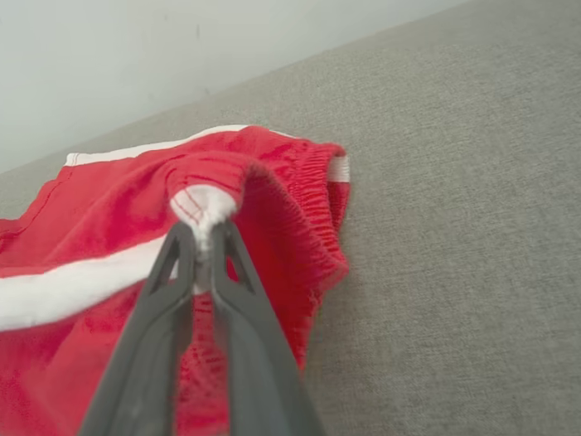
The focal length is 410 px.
Between point [206, 80] and point [547, 157], the object deeper in the scene is point [206, 80].
Point [447, 268] appears at a camera distance of 0.202 m.
Depth-wise, of point [487, 425] and point [434, 170], the nearer is point [487, 425].
